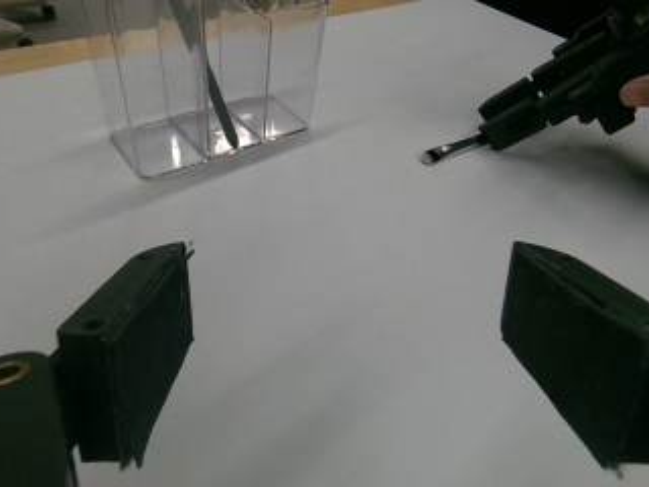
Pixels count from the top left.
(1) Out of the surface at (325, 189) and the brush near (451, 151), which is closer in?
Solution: The surface at (325, 189).
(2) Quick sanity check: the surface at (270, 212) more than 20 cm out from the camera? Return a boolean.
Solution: True
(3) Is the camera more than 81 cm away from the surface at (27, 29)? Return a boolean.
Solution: True
